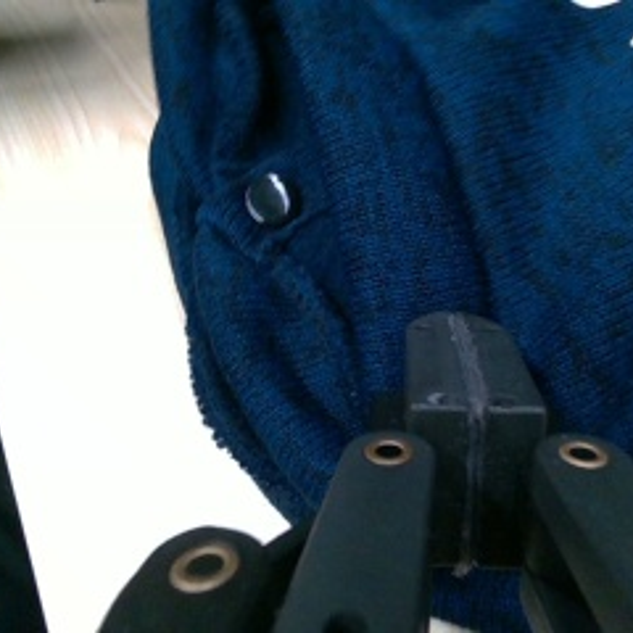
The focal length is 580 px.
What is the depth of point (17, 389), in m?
0.169
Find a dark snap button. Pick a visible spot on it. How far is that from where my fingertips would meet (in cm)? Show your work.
Where the fingertips would meet: at (440, 349), depth: about 11.2 cm
Dark snap button: at (270, 204), depth: about 16.9 cm
Ahead = object depth - fingertip depth = 16.9 - 11.2 = 5.7 cm
Right of the fingertips: about -4.5 cm
Down from the fingertips: about -3.9 cm
Straight-line distance = sqrt(ahead^2 + right^2 + down^2) = sqrt(5.7^2 + (-4.5)^2 + (-3.9)^2) = 8.2 cm
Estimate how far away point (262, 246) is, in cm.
16.5
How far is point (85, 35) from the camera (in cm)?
27.3
